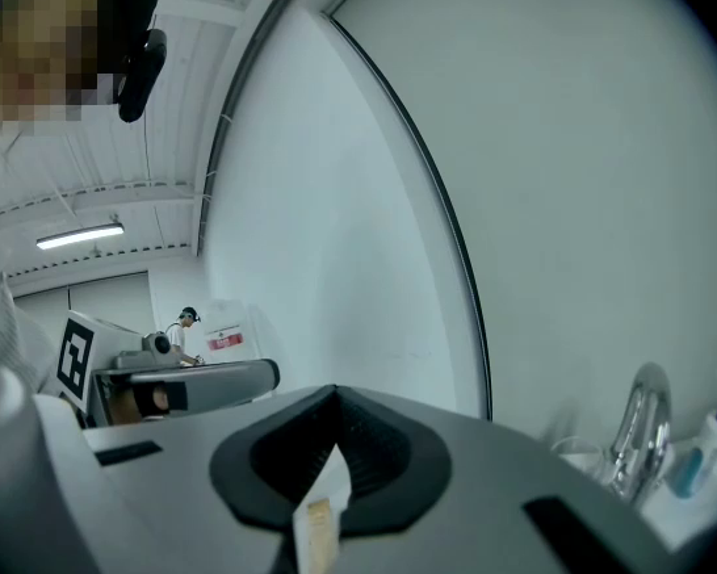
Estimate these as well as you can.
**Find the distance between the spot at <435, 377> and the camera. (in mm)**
338 mm

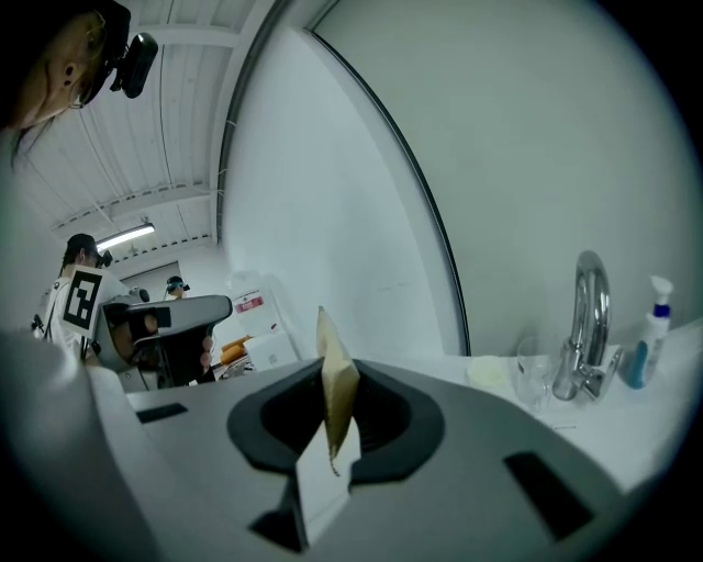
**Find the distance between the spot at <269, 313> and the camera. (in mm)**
1026 mm

